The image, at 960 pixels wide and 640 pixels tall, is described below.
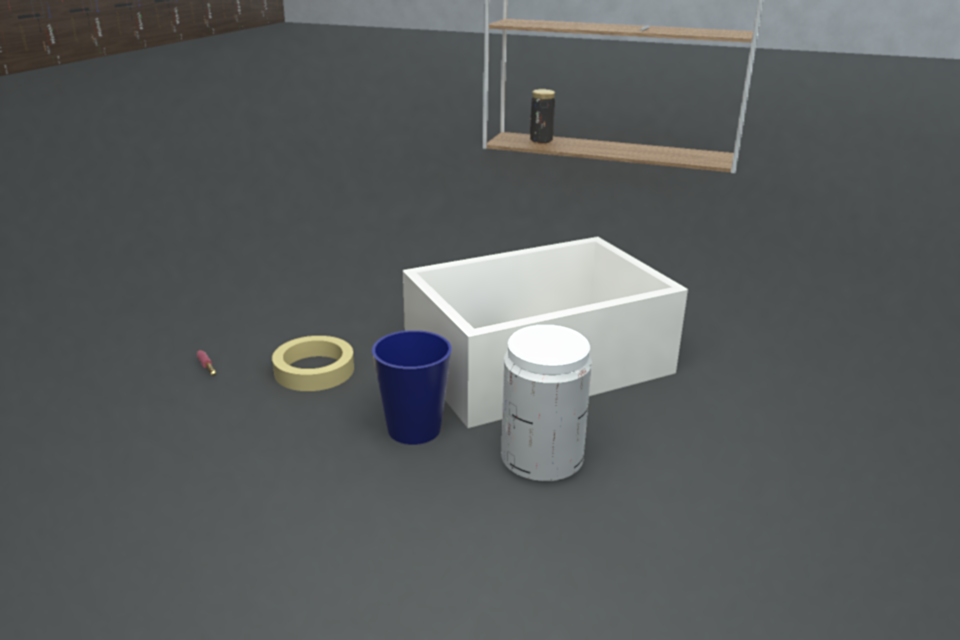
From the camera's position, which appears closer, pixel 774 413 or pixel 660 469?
pixel 660 469

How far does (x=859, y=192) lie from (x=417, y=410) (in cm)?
133.0

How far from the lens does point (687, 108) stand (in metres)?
2.532

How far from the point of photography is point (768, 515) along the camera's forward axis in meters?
0.784

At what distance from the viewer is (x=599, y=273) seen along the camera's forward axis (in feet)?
3.704

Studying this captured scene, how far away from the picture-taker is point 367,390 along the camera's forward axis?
0.983 metres

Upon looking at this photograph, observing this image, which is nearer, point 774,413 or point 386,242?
point 774,413

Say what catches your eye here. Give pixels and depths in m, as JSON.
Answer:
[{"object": "jar", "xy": [545, 402], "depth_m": 0.776}]

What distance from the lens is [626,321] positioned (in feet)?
3.131

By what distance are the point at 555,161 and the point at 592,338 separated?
42.79 inches

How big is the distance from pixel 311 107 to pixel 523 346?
190.8cm

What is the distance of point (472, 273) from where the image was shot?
41.47 inches

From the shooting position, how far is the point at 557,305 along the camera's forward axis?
1141 millimetres

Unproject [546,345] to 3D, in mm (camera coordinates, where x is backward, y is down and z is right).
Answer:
(-791, 26, 67)

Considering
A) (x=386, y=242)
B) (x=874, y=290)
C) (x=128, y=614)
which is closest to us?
(x=128, y=614)

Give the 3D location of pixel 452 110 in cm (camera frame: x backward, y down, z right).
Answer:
(-245.9, -65.3, -8.6)

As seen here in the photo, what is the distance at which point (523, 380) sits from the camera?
0.775 m

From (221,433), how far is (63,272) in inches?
23.52
